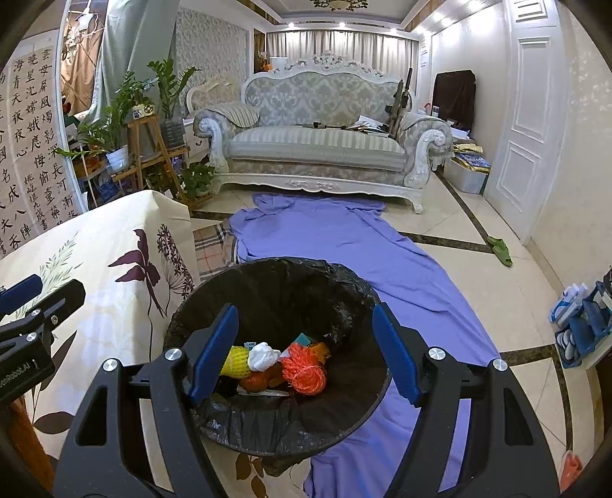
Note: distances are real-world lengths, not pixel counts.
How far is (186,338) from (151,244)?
157mm

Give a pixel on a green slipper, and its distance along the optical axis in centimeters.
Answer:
(501, 253), 118.9 centimeters

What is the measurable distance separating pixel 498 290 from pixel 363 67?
6.939 feet

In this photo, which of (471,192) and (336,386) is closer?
(336,386)

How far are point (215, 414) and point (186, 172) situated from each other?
1661 mm

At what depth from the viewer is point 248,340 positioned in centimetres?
35.8

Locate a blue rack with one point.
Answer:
[585,330]

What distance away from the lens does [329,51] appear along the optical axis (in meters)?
3.98

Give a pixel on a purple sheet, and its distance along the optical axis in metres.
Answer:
(344, 238), 1.320 metres

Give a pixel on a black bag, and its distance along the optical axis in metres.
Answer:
(287, 284), 0.356 metres

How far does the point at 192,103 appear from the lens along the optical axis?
241.2 centimetres

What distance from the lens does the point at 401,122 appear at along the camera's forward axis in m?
1.53

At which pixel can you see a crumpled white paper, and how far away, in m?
[263,354], 0.302 m

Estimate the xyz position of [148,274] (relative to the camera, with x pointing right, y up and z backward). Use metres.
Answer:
(-0.214, -0.037, -0.268)

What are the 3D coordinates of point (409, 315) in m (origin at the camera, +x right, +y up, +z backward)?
(0.434, -0.283, -0.898)

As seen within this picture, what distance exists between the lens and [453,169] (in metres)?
2.09

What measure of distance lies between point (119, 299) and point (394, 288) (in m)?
1.04

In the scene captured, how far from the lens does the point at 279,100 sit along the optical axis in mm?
1835

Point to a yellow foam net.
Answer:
[235,360]

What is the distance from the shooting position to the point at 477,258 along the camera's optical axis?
1.20m

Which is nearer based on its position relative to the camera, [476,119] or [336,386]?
[336,386]

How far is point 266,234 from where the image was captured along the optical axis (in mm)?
1338

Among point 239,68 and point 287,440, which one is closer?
point 287,440
